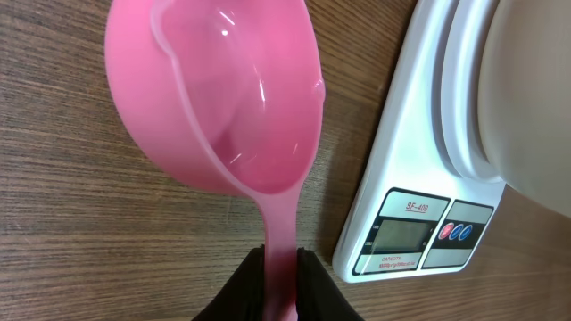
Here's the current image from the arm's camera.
How much reach is still needed along the approach axis to get level with the white scale @ (x=431, y=188)? Report lengths in cm. Reply in plain English. Still 7.7cm.
lateral delta fingertips to the white scale @ (x=431, y=188)
Report lengths in cm. Reply in plain English. That's 8.8cm right.
